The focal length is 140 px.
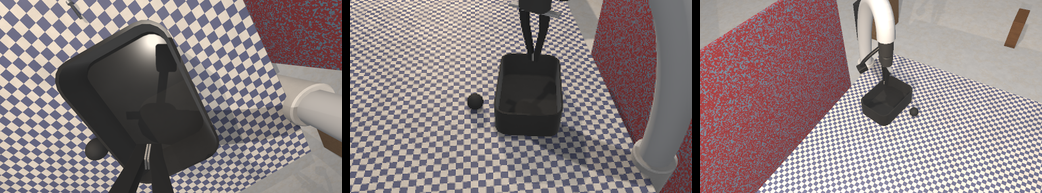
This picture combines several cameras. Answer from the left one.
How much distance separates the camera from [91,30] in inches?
8.11

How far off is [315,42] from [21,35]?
768 mm

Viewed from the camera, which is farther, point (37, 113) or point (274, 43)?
point (274, 43)

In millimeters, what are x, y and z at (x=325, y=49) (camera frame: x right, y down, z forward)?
(513, -155, 449)

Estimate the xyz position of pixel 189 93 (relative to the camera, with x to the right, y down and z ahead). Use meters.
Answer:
(0.034, -0.005, 0.249)

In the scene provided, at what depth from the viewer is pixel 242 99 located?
26.5 cm

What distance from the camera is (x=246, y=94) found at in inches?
10.31

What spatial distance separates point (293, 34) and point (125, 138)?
0.69 metres

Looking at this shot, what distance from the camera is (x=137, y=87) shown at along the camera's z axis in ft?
0.78

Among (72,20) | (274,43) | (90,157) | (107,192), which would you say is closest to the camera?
(72,20)

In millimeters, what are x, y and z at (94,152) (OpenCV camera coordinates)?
(-130, 96, 231)

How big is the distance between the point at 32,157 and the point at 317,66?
89.4 centimetres

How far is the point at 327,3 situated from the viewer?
0.37 m

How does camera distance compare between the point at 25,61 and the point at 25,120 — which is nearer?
the point at 25,61

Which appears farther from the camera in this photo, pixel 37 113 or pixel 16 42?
pixel 37 113

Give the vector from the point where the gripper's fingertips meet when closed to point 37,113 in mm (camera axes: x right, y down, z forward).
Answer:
(-216, -18, 116)

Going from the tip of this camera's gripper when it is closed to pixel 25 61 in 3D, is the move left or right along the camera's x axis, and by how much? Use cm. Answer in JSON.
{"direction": "left", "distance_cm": 20.8}

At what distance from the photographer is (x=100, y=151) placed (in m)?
0.23

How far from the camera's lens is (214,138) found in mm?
217

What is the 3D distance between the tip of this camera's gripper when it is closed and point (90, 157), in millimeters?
171

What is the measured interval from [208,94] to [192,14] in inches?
5.43

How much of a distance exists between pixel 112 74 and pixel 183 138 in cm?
18.2

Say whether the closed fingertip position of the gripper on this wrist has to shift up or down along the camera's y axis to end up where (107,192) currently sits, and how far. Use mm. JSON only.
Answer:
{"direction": "down", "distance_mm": 175}

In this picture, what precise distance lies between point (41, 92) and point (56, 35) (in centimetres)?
10.0

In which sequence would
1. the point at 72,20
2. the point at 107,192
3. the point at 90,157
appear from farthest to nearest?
the point at 107,192
the point at 90,157
the point at 72,20

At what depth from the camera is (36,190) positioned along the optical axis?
0.30 meters

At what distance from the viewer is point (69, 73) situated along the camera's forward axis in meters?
0.18
